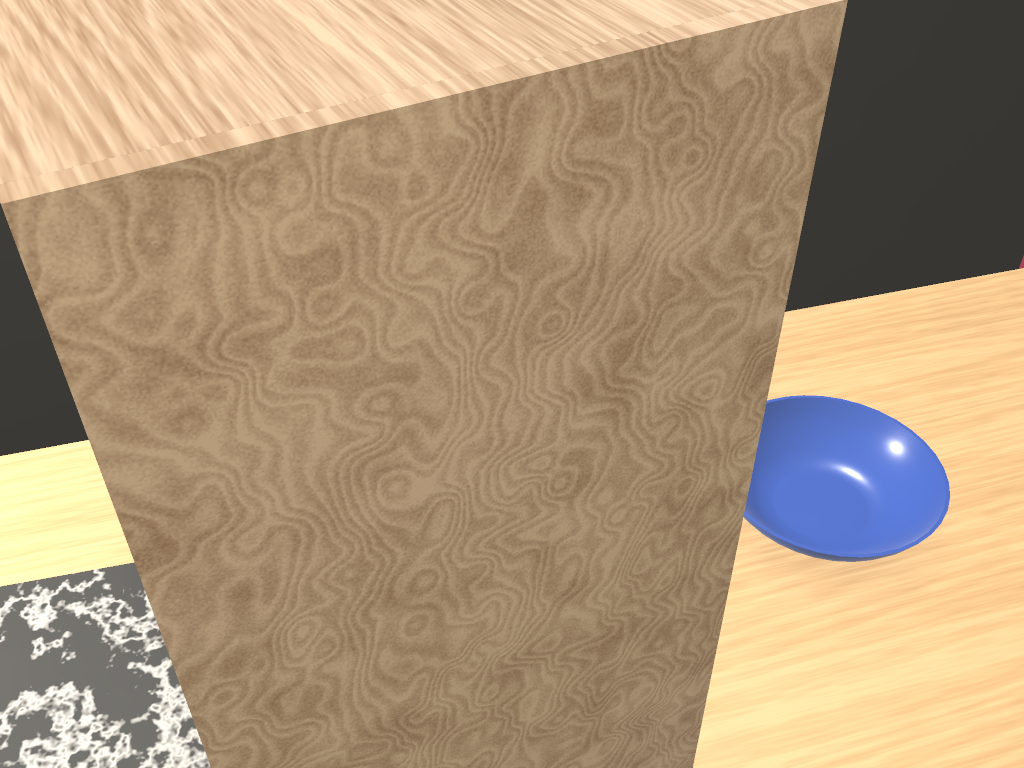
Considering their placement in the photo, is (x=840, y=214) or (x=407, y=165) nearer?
(x=407, y=165)

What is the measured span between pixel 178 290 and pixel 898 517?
70.1 centimetres

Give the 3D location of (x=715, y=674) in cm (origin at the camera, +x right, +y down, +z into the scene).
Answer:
(14.4, 20.6, 72.8)

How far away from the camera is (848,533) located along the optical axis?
32.40 inches

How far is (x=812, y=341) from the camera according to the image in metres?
1.022

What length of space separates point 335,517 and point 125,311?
10.9 centimetres

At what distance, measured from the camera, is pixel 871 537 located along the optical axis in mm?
818

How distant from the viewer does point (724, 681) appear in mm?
724

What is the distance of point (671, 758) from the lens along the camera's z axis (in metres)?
0.592

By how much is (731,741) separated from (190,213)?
1.858ft

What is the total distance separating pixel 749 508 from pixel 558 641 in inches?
16.27

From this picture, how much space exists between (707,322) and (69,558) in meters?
0.628

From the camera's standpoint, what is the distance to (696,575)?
19.04 inches

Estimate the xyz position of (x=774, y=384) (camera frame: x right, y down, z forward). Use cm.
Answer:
(24.9, 0.0, 97.2)

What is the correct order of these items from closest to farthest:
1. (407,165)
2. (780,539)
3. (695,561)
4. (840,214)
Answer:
(407,165) → (695,561) → (780,539) → (840,214)

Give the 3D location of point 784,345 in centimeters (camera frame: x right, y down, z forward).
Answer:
(27.0, -3.8, 101.7)

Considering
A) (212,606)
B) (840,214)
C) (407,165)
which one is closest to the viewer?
(407,165)

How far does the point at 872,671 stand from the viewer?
729 millimetres

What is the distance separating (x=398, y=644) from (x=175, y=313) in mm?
182

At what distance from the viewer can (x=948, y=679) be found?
2.374ft

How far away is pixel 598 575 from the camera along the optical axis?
44.0 centimetres

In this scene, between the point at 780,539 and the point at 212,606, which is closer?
the point at 212,606
